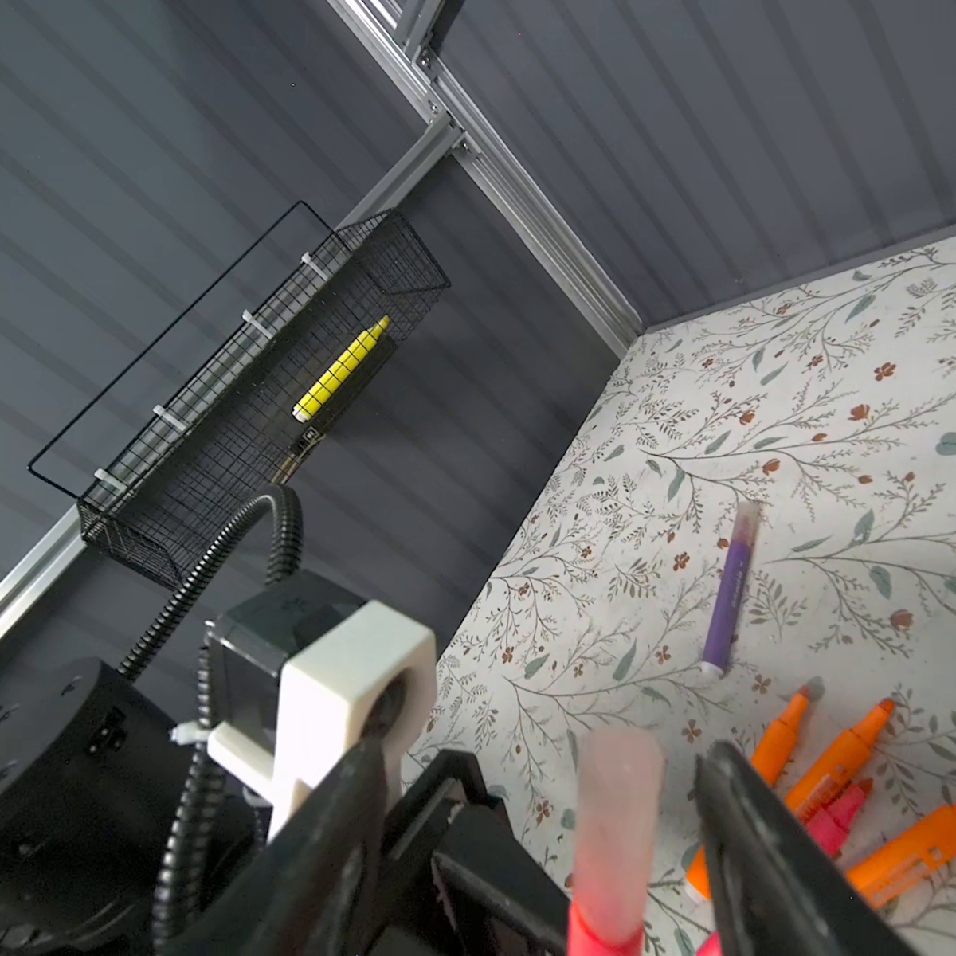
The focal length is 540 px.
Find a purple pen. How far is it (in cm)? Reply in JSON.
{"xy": [727, 605], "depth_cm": 37.7}
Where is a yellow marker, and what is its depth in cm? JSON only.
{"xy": [336, 378], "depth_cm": 48.9}
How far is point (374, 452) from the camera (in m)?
0.656
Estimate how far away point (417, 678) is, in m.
0.129
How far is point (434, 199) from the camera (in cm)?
70.6
